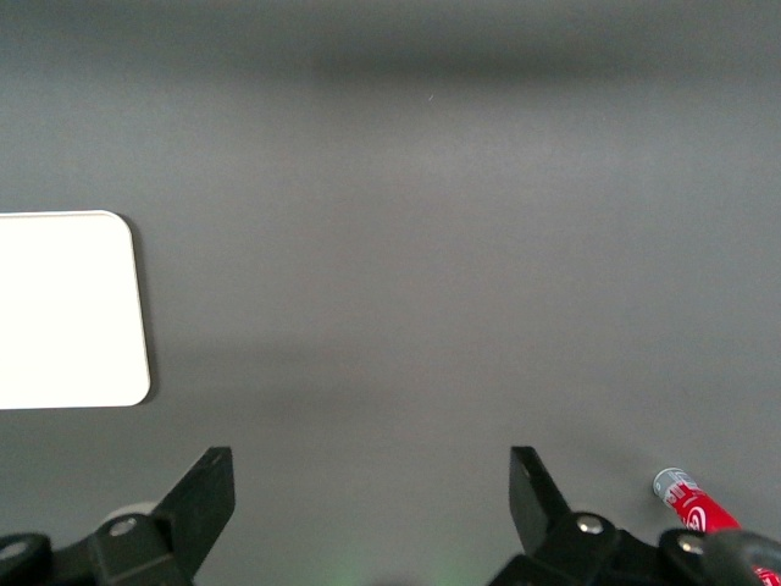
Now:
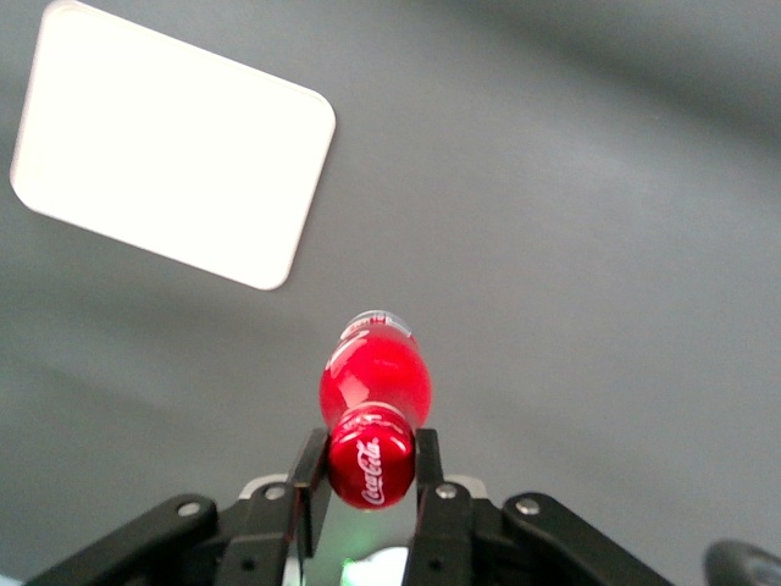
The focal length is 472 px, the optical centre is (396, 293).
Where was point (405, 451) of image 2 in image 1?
moved
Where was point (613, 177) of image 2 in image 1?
[408, 172]
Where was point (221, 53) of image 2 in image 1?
out of view
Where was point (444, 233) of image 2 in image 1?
[273, 288]
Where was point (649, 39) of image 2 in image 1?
[383, 29]
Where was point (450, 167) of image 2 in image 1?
[251, 226]
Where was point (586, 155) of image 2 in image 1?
[372, 162]
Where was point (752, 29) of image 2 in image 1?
out of view
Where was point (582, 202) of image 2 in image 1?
[389, 207]
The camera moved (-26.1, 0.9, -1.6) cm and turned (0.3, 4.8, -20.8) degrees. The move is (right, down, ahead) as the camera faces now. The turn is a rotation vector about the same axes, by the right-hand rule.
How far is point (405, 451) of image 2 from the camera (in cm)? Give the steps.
In image 1: it moved, so can't triangulate
Estimated depth ≈ 13.3 cm
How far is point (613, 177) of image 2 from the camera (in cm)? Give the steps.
In image 1: (408, 172)
Lens distortion: small
With the camera's turn undone = (408, 172) rotated by (-0.3, -4.8, 20.8) degrees = (411, 180)
Shift in x = 411 − 613 = -202 px
Pixels from centre = 411 − 396 = 15 px
Depth = (focal length × move right − pixels from centre × move ahead) / shift = (472 × (-26.1) − 15 × (-1.6)) / (-202) = (-12319.2 − (-24)) / (-202) = -12295.2 / (-202) = 60.9 cm
